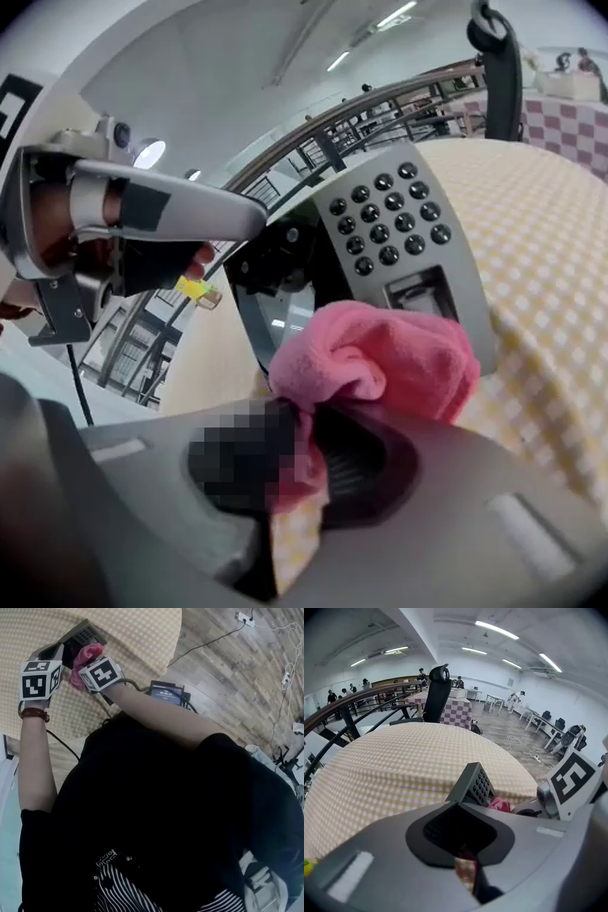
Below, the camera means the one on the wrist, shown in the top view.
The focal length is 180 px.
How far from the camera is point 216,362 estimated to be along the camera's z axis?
31.7 cm

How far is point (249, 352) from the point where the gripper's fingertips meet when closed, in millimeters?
181

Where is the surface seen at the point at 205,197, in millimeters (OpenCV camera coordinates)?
(-51, -55, 79)

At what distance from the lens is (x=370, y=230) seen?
0.08 m

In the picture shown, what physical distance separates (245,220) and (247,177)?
859 mm

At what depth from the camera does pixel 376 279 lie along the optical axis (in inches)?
3.11

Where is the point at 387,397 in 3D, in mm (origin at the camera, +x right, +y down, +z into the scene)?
(48, 54, 90)

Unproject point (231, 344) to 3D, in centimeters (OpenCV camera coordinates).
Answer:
(-13.3, 7.6, 31.6)

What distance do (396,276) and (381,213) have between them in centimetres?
3.0

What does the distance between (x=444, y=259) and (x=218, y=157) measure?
6854 millimetres

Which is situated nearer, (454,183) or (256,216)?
(256,216)

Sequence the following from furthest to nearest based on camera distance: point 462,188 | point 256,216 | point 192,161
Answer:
point 192,161, point 462,188, point 256,216

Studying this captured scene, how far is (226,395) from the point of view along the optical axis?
0.24 m

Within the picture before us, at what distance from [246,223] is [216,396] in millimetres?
275

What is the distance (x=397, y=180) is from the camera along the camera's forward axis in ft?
0.21

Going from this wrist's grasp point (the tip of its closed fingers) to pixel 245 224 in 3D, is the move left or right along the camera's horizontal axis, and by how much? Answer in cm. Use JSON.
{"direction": "left", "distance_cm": 3.2}

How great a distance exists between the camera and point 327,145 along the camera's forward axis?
0.75 m

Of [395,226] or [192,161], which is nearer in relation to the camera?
[395,226]

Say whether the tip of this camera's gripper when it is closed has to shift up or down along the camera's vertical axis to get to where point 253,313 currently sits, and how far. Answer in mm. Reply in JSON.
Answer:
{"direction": "up", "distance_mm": 44}

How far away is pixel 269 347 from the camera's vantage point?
0.14 meters

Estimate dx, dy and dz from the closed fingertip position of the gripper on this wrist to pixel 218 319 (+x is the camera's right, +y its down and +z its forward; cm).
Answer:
(-21.7, -1.4, 32.8)

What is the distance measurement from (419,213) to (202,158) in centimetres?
652.0

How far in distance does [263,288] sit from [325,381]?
7.5 centimetres

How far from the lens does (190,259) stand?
12.6 centimetres

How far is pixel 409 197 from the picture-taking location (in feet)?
0.21

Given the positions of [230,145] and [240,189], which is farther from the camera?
[230,145]

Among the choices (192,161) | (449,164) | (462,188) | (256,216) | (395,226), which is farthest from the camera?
(192,161)
